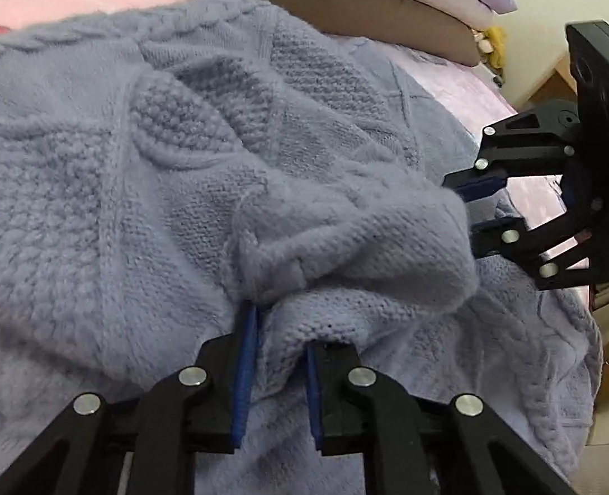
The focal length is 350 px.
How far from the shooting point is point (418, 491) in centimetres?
4.7

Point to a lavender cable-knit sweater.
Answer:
(91, 167)

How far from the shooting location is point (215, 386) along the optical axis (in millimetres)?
76

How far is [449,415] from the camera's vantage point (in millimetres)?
67

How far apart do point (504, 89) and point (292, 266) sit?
188.4 centimetres

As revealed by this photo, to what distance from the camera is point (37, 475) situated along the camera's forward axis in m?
0.041

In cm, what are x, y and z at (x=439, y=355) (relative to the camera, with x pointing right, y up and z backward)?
(7.5, -6.0, -17.4)

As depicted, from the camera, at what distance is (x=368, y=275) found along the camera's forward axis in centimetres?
10.8

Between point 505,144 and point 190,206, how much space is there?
16.6 cm

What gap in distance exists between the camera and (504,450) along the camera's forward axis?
0.179 ft

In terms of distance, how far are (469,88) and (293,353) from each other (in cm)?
57.6

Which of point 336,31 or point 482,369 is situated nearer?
point 482,369

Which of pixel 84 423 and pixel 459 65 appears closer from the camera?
pixel 84 423

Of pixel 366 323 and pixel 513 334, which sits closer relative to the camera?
pixel 366 323

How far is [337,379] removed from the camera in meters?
0.082

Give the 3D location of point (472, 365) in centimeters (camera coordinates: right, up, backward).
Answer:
(10.2, -7.2, -18.1)

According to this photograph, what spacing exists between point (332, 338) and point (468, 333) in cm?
13.6

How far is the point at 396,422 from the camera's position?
64 millimetres
